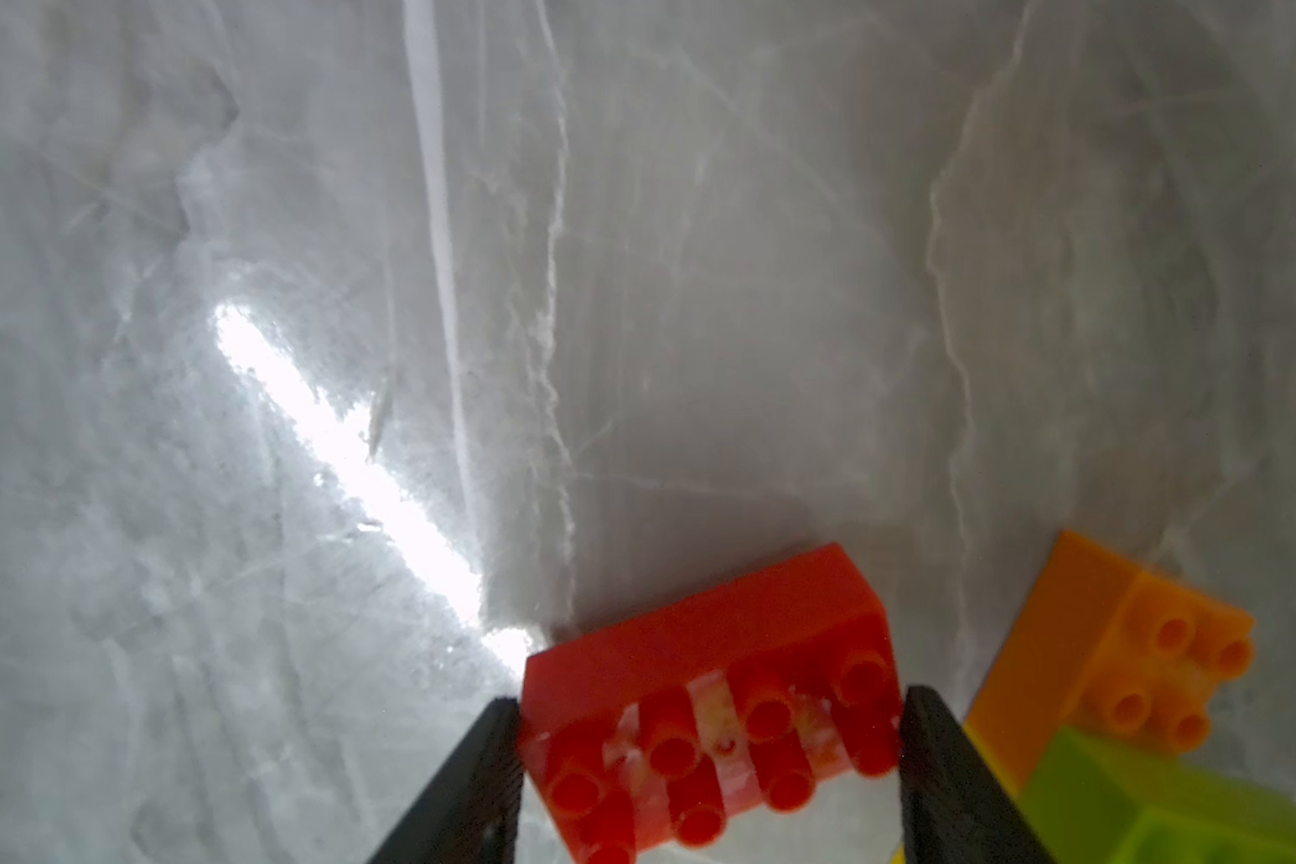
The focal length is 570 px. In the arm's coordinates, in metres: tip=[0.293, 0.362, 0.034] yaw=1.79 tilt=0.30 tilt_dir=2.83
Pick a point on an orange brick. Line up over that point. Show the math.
Orange brick: at (1121, 651)
Going straight down, the gripper lands at: (681, 732)
Gap right in the picture ≈ 0.087 m
Gap up in the picture ≈ 0.003 m
Picture right, in the arm's axes = (cos(yaw), sin(yaw)) = (cos(1.79), sin(1.79)) = (-0.217, 0.976)
Picture up, in the arm's axes = (-sin(yaw), cos(yaw)) = (-0.976, -0.217)
Move = gap right * picture right + gap up * picture up = 0.087 * (-0.217, 0.976) + 0.003 * (-0.976, -0.217) = (-0.022, 0.084) m
Target = tip + move = (0.293, 0.362) + (-0.022, 0.084) = (0.271, 0.446) m
Distance to move = sqrt((-0.022)^2 + 0.084^2) = 0.087 m
Lined up before the move (within 0.02 m)? 0.087 >= 0.02, so no
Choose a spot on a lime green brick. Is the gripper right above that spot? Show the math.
Lime green brick: at (1165, 840)
Going straight down, the gripper lands at: (681, 732)
Gap right in the picture ≈ 0.081 m
Gap up in the picture ≈ -0.018 m
Picture right, in the arm's axes = (cos(yaw), sin(yaw)) = (cos(1.79), sin(1.79)) = (-0.217, 0.976)
Picture up, in the arm's axes = (-sin(yaw), cos(yaw)) = (-0.976, -0.217)
Move = gap right * picture right + gap up * picture up = 0.081 * (-0.217, 0.976) + (-0.018) * (-0.976, -0.217) = (0.000, 0.083) m
Target = tip + move = (0.293, 0.362) + (0.000, 0.083) = (0.293, 0.445) m
Distance to move = sqrt(0.000^2 + 0.083^2) = 0.083 m
Lined up (within 0.02 m)? 0.083 >= 0.02, so no
